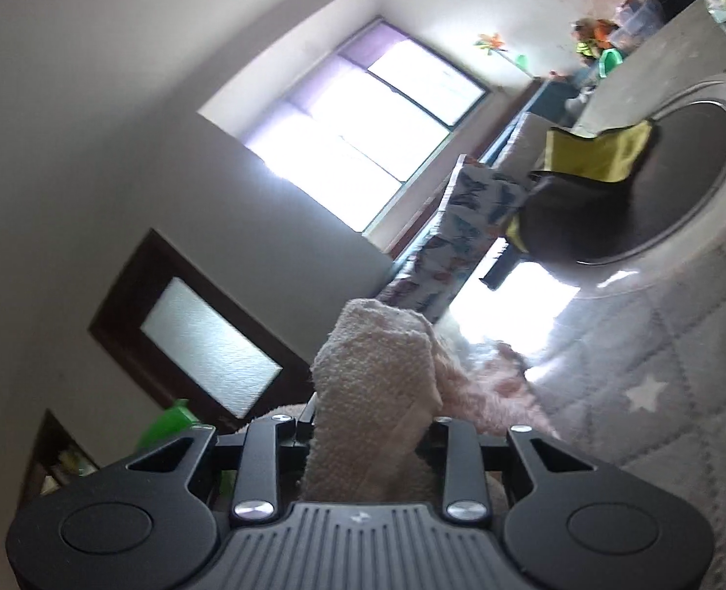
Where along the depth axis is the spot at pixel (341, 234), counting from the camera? Roughly 210.7 centimeters from the viewpoint.
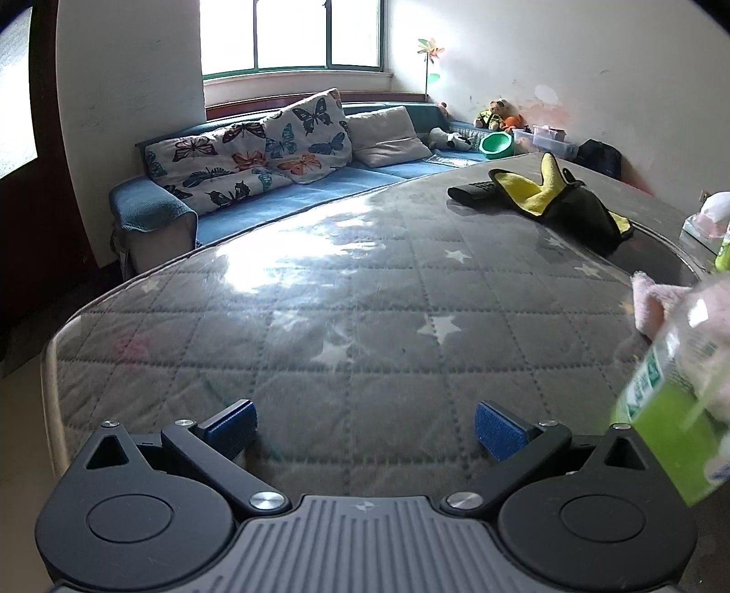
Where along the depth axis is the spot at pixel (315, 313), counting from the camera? Roughly 22.2 centimeters from the viewpoint.
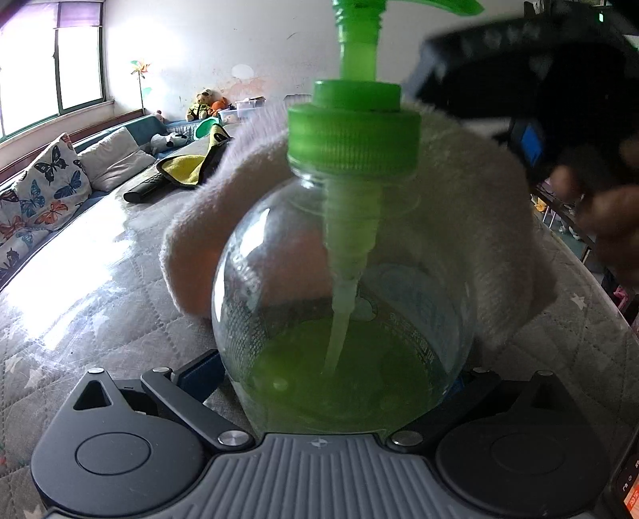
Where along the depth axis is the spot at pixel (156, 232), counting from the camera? Roughly 29.2 centimeters from the viewpoint.
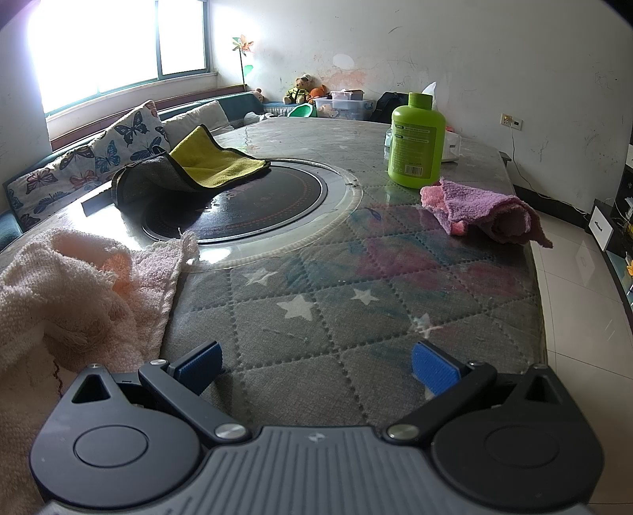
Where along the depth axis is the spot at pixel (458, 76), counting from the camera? Roughly 165.5 centimeters from the viewpoint.
